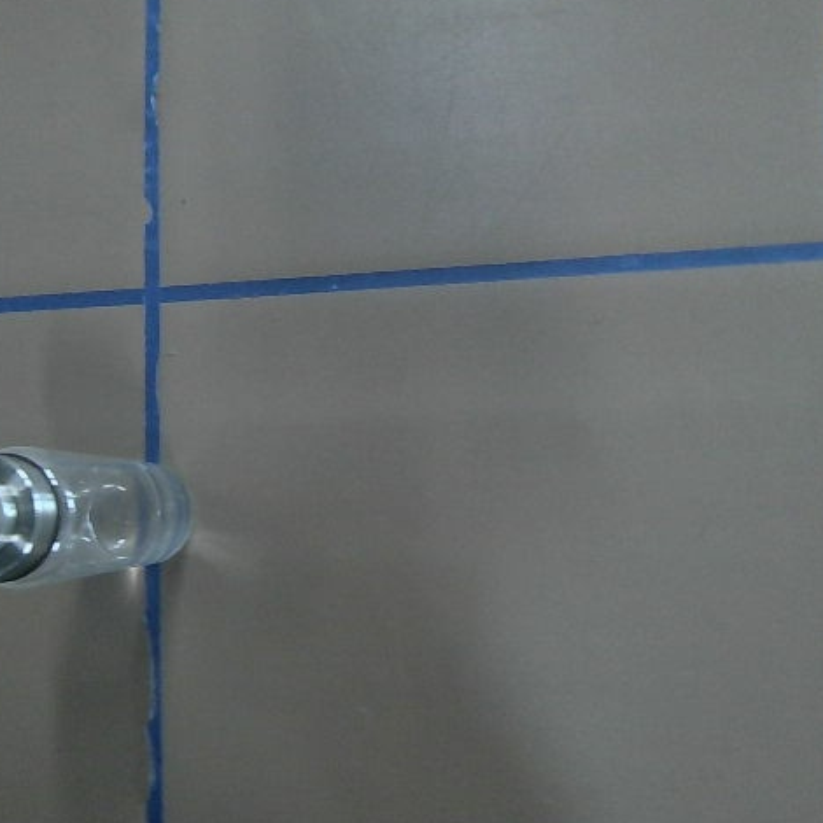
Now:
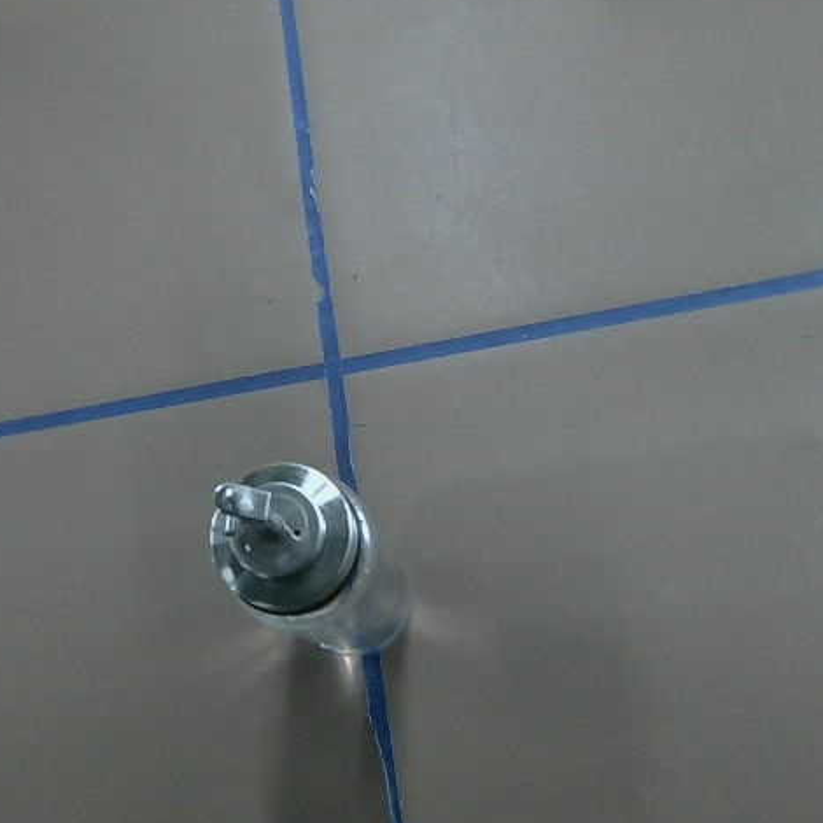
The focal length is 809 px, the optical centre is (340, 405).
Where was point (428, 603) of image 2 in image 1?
[207, 528]
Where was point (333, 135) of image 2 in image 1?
[183, 37]
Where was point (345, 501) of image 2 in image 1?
[38, 490]
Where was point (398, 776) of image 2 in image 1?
[161, 668]
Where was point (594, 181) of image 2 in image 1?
[433, 127]
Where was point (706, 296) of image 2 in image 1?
[512, 268]
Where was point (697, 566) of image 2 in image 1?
[444, 526]
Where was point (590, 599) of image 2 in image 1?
[346, 543]
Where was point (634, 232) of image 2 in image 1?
[460, 189]
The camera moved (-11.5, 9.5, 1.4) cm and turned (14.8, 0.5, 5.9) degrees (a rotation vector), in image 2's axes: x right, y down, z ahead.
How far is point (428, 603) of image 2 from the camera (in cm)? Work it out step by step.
Match in image 1: (207, 528)
Lens distortion: small
With the camera's turn undone = (207, 528) rotated by (-14.8, -0.5, -5.9) degrees = (215, 771)
Shift in x = 215 - 428 = -213 px
Pixels from centre = 215 - 340 = -125 px
Depth = (focal length × move right - pixels from centre × move ahead) / shift = (809 × (-11.5) - (-125) × 1.4) / (-213) = (-9303.5 - (-175)) / (-213) = -9128.5 / (-213) = 42.9 cm
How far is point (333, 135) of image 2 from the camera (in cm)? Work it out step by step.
Match in image 1: (183, 37)
Lens distortion: small
With the camera's turn undone = (183, 37) rotated by (-14.8, -0.5, -5.9) degrees = (164, 283)
Shift in x = 164 - 333 = -169 px
Pixels from centre = 164 - 340 = -176 px
Depth = (focal length × move right - pixels from centre × move ahead) / shift = (809 × (-11.5) - (-176) × 1.4) / (-169) = (-9303.5 - (-246.4)) / (-169) = -9057.1 / (-169) = 53.6 cm
